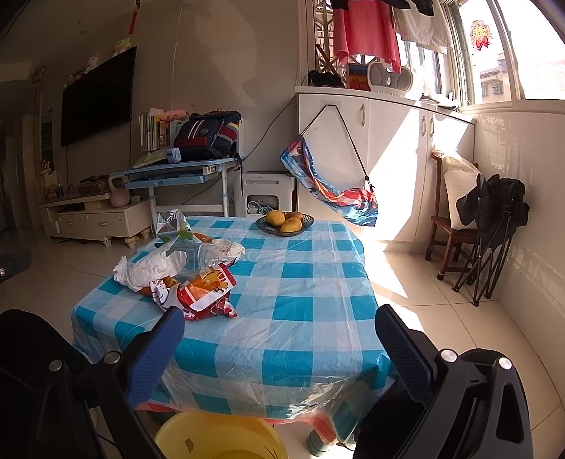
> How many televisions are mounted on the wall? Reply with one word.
One
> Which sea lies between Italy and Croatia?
The Adriatic Sea lies between Italy and Croatia.
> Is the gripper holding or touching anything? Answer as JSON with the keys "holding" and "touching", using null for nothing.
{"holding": null, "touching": null}
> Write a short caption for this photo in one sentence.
A sunlit room has a table with a blue and white checked cover, with snack packets and a bowl of fruit on it.
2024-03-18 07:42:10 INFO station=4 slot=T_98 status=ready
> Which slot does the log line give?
The log line gives slot T_98.
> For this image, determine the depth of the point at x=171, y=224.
About 0.35 m from the camera.
